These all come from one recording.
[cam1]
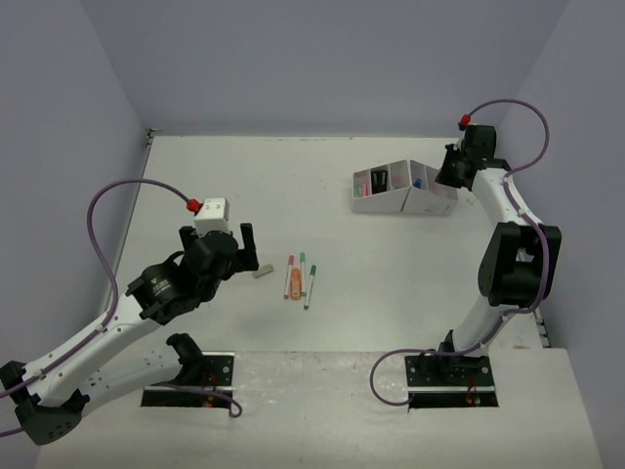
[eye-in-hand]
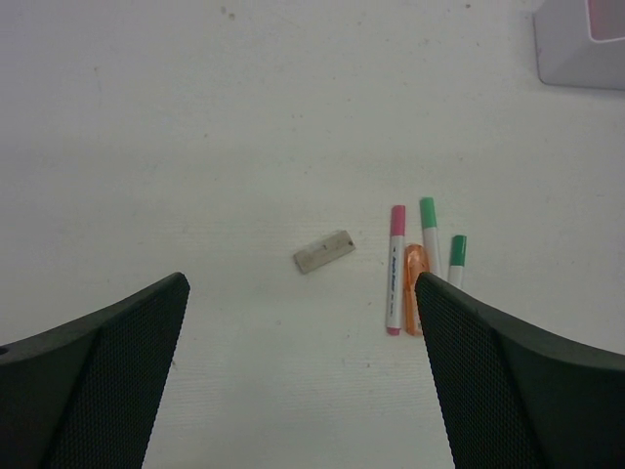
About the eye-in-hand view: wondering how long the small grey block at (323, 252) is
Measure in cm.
Approx. 5.7 cm

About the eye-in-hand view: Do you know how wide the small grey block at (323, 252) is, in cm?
Approx. 2.2 cm

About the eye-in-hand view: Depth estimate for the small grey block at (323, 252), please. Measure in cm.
Approx. 35.0 cm

